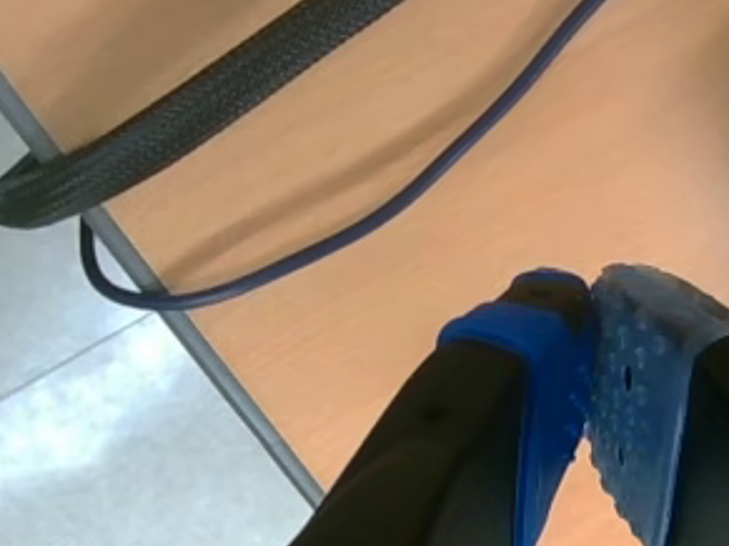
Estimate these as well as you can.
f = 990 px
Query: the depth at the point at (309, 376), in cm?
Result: about 33.8 centimetres
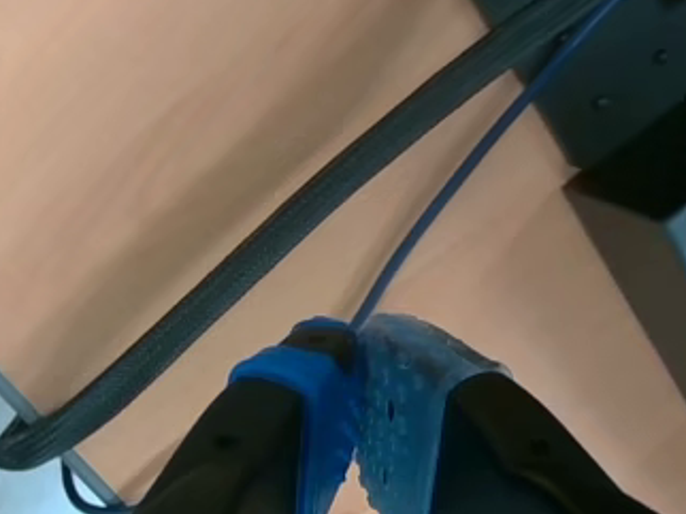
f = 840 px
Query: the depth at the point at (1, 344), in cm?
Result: about 32.0 centimetres
